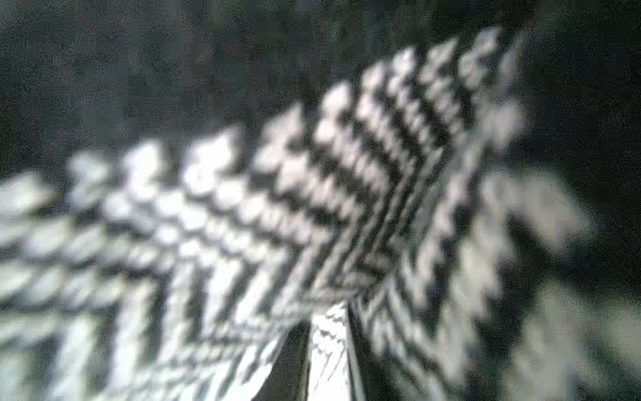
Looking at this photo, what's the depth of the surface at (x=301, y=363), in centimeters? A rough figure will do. 7 cm
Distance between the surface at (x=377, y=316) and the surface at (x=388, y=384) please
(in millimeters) 43 mm
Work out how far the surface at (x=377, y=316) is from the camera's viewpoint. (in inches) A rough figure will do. 4 in
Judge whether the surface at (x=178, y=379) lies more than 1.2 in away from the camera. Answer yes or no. yes
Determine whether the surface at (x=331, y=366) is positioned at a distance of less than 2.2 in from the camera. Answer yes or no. no
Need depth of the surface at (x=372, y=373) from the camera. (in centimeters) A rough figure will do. 6 cm
